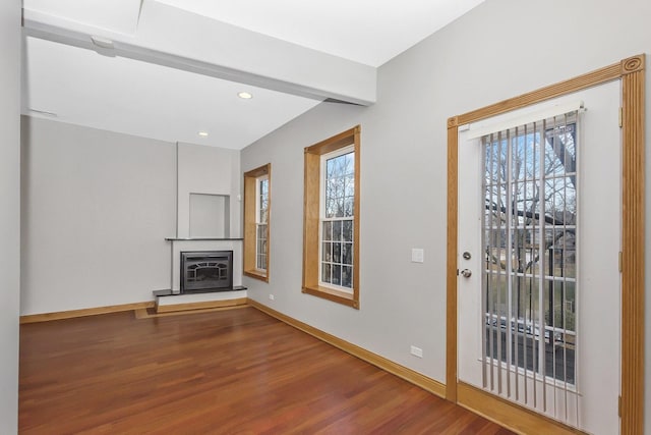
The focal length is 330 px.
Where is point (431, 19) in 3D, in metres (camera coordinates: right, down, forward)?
(0.79, -1.46, 2.46)

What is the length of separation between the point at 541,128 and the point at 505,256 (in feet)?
2.62

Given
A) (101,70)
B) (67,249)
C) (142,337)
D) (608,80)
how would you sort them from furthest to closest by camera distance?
(67,249) > (142,337) > (101,70) > (608,80)

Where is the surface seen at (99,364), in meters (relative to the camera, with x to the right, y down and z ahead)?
(-2.12, 1.37, 3.11)

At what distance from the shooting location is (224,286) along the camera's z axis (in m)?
5.73

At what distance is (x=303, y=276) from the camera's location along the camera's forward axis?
4.14m

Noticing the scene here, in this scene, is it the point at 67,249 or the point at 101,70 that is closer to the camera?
the point at 101,70

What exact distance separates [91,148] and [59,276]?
1907mm

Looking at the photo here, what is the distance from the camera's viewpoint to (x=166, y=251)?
5.52 metres

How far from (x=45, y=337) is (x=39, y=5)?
3613 millimetres

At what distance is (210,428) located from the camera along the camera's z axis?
210 cm

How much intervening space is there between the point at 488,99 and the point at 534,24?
1.54 ft

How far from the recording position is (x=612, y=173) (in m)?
1.70

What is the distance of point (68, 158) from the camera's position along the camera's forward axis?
15.7ft

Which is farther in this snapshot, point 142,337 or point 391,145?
point 142,337

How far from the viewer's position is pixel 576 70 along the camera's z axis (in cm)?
186

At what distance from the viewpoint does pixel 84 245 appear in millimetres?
4895

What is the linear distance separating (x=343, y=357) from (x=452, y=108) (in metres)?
2.46

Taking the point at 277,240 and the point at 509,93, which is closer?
the point at 509,93

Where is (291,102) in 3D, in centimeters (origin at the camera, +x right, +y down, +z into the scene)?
(-40, -136, 391)

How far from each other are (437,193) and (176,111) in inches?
132

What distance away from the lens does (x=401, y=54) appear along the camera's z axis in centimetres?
290

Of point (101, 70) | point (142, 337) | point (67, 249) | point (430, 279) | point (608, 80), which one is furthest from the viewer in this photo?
point (67, 249)
